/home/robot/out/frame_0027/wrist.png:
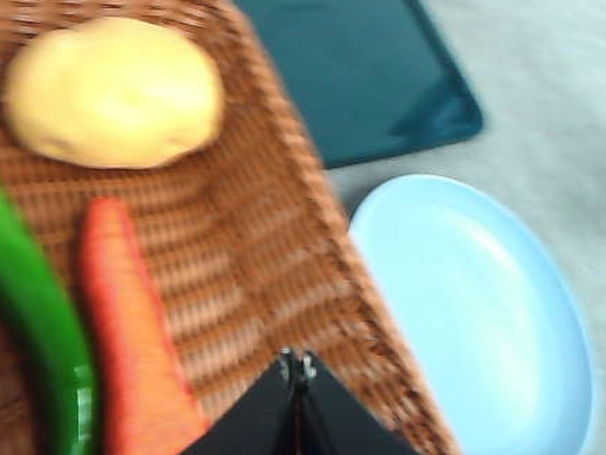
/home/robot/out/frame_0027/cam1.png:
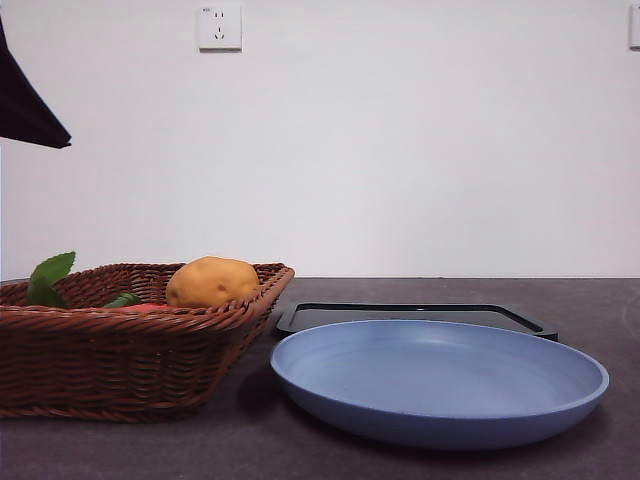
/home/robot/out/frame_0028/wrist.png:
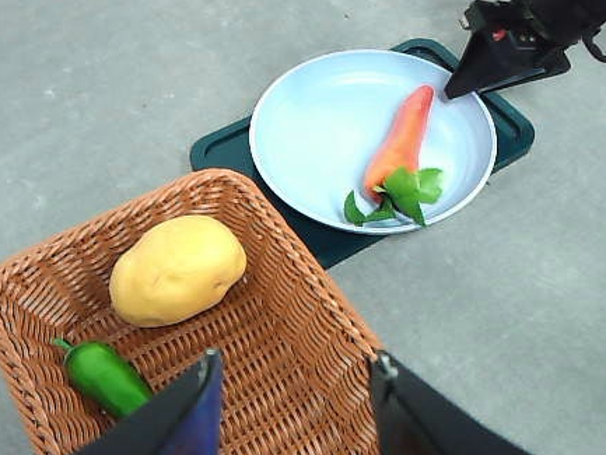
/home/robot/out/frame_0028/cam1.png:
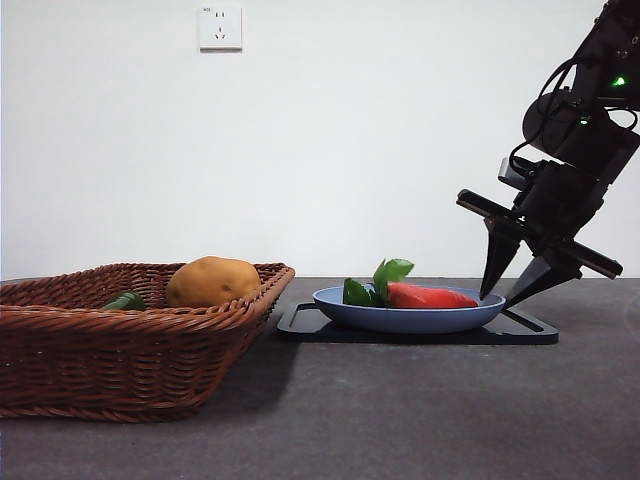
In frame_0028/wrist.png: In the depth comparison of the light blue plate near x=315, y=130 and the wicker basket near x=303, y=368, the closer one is the wicker basket.
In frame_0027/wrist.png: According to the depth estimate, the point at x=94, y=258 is 26.3cm from the camera.
